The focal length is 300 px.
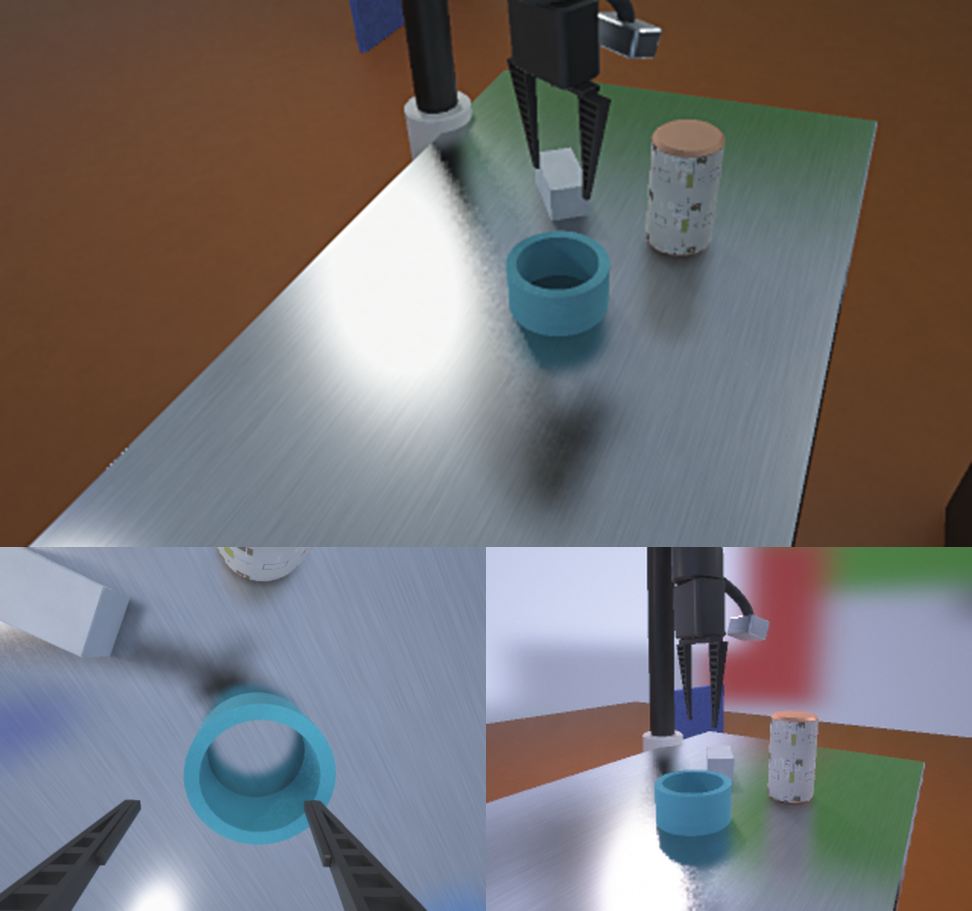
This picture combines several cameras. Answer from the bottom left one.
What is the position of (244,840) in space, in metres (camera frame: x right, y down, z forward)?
(0.001, 0.074, 0.199)

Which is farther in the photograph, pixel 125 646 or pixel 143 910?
pixel 143 910

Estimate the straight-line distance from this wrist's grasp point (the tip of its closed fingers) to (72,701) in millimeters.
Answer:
167

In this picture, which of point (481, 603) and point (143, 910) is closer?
point (481, 603)

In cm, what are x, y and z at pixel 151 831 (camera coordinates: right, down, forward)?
(-7.7, 8.6, 25.2)

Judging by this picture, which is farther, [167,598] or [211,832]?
[211,832]

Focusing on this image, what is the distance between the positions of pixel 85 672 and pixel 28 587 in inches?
2.48

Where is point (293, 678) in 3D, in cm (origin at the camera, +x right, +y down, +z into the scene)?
(3.7, -3.7, 22.0)

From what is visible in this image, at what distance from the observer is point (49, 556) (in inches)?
7.79

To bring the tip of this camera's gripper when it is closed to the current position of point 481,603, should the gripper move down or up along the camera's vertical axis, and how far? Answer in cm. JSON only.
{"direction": "up", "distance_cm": 11.6}

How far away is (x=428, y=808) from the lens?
9.76 inches

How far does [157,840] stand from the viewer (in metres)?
0.254

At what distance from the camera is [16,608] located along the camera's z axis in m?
0.169

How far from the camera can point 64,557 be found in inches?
7.80

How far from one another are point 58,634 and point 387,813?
26.9cm

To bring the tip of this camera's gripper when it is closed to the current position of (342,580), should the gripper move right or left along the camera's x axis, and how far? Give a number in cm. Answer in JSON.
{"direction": "right", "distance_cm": 7.5}

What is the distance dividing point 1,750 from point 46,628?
0.401 feet

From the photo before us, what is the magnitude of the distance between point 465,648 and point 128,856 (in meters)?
0.310

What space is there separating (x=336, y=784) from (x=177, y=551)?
0.205 meters

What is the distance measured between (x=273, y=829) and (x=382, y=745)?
109 mm

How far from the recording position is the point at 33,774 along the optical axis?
0.238 m

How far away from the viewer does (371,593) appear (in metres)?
0.205

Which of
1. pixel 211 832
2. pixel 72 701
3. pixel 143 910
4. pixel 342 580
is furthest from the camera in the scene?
pixel 143 910

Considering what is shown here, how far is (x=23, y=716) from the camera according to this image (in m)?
0.226

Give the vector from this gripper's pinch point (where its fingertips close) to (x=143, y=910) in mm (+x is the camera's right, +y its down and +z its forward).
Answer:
(-82, 136, 157)

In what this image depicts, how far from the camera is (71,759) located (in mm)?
235

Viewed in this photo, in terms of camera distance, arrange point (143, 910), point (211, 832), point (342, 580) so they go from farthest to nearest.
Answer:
point (143, 910), point (211, 832), point (342, 580)
